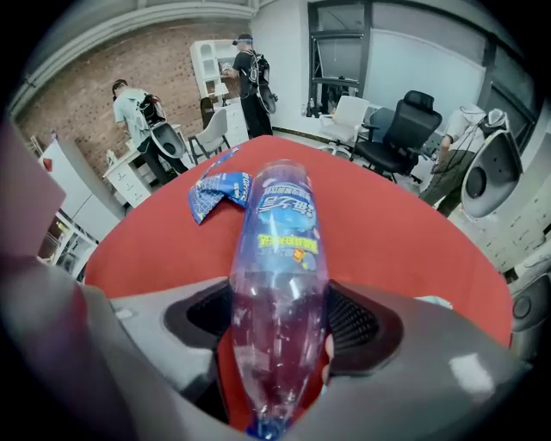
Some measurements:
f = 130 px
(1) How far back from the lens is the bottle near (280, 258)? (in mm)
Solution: Looks like 70 millimeters.
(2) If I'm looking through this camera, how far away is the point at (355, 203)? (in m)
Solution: It's about 0.178 meters away.
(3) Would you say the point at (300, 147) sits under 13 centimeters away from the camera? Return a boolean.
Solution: False
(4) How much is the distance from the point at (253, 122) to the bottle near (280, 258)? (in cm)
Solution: The distance is about 219.5 centimeters.
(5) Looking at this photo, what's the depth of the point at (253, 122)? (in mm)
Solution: Roughly 1689 millimeters from the viewpoint.
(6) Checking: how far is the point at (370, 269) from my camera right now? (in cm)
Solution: About 12.0 centimeters.
